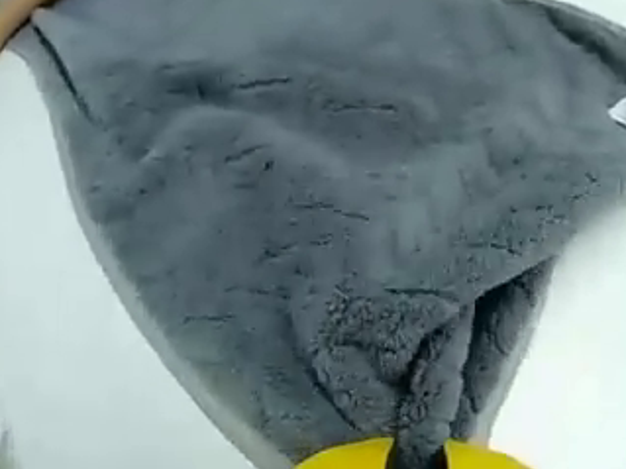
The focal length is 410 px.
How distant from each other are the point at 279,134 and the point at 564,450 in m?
0.167

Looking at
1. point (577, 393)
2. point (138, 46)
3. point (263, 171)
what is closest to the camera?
point (577, 393)

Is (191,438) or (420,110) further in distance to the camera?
(420,110)

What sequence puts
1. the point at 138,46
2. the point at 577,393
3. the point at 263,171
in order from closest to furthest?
the point at 577,393 → the point at 263,171 → the point at 138,46

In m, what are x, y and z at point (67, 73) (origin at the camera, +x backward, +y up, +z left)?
(-0.258, 0.119, 0.192)

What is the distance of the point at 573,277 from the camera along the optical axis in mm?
132

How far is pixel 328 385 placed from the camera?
119 millimetres

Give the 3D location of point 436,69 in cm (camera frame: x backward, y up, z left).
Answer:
(-20.2, 8.9, -6.2)

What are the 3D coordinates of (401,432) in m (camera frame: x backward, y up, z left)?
(-0.103, -0.055, -0.022)

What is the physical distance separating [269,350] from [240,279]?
0.029 meters

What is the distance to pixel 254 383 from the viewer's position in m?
0.126

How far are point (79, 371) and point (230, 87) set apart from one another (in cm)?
15.4

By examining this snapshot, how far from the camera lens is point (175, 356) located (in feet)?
0.450

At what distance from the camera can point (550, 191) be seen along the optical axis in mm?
145

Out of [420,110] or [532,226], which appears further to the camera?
[420,110]

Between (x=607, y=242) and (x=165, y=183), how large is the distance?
0.190m

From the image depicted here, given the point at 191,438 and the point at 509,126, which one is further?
the point at 509,126

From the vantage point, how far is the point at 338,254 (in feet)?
0.470

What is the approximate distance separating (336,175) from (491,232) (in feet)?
0.210

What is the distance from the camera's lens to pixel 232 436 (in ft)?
0.394

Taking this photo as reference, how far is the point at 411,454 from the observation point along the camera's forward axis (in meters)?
0.098

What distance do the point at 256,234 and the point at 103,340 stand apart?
0.076 meters

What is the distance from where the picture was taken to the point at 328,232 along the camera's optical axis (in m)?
0.149
